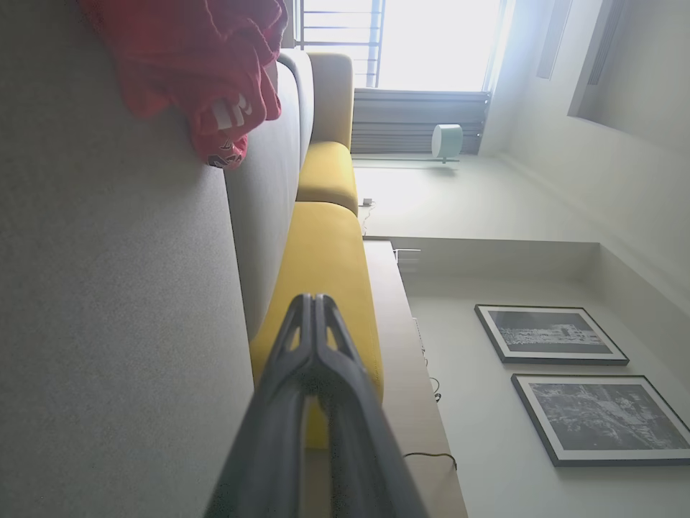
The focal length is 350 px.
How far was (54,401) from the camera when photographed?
0.515 feet

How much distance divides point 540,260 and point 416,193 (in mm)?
909

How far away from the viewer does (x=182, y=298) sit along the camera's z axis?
11.43 inches

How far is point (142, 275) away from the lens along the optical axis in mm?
226

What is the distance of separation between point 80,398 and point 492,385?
5.429 feet

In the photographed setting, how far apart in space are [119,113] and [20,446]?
0.588 ft

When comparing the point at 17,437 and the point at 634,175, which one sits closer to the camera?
the point at 17,437

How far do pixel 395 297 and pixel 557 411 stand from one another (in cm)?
76.1

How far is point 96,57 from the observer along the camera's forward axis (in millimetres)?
171

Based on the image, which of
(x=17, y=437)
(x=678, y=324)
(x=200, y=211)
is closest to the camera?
(x=17, y=437)

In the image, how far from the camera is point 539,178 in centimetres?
324.3

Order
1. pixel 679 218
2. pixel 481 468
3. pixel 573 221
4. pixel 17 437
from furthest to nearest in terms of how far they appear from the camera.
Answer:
pixel 573 221 → pixel 679 218 → pixel 481 468 → pixel 17 437

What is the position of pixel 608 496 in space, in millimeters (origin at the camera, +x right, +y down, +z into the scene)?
(865, 782, 1217)

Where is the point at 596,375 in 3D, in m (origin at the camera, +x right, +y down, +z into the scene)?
(1.112, 0.515, 1.661)

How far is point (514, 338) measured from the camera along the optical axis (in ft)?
5.90

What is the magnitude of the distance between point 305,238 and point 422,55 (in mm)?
2871

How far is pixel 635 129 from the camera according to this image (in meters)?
2.40

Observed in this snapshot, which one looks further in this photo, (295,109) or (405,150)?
(405,150)

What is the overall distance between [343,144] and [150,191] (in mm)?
2538

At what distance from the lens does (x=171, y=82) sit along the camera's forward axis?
208 millimetres

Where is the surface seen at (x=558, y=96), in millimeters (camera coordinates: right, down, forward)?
(1805, -1376, 3089)

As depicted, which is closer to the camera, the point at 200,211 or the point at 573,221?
the point at 200,211

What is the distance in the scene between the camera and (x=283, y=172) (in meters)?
1.05
